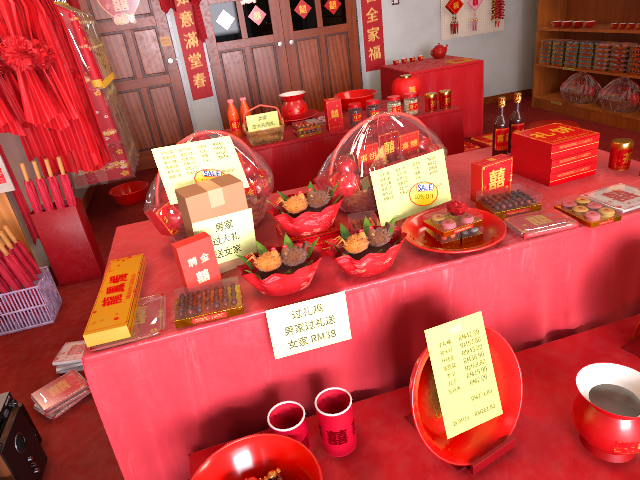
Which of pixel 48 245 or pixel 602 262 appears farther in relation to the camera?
pixel 48 245

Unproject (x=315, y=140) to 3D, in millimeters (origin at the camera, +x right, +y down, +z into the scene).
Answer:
(-29, -650, 3152)

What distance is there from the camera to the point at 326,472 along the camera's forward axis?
1.382 m

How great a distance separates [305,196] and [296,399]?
713mm

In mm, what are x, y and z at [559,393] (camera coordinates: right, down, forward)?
(761, 488, 1533)

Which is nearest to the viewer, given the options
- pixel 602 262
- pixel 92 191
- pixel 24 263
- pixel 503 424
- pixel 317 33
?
pixel 503 424

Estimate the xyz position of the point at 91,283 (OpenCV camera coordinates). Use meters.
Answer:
(-1.431, 0.272, 3.020)

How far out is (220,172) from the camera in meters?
1.774

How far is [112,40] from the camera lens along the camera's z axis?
182.28 inches

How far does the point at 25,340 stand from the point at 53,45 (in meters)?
1.658

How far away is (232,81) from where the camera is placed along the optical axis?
16.645ft

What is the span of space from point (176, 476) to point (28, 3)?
2514 mm

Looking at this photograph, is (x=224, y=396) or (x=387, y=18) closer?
(x=224, y=396)

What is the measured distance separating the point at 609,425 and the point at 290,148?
236.0 cm

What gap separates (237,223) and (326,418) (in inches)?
27.41

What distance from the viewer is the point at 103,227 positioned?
3.846m

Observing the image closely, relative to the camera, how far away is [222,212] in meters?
1.604

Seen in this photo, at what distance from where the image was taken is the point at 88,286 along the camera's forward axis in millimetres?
2990

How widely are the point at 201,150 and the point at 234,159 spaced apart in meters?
0.124

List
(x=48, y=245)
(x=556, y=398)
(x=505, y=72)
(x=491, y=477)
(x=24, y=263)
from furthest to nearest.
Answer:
(x=505, y=72) → (x=48, y=245) → (x=24, y=263) → (x=556, y=398) → (x=491, y=477)

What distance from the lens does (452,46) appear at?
553.4cm

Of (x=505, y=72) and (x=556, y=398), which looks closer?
(x=556, y=398)

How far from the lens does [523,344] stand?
181.1 cm
